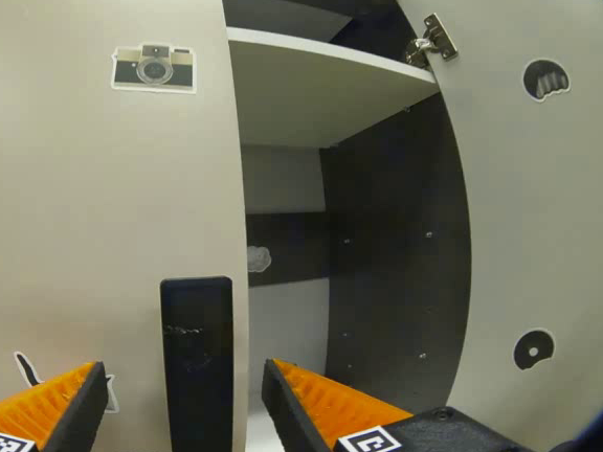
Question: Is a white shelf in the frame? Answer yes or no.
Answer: yes

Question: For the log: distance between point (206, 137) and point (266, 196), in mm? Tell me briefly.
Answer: Straight line: 352 millimetres.

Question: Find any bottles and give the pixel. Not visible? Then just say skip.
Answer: skip

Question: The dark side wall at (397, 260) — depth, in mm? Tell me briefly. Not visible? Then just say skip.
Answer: 429 millimetres or so.

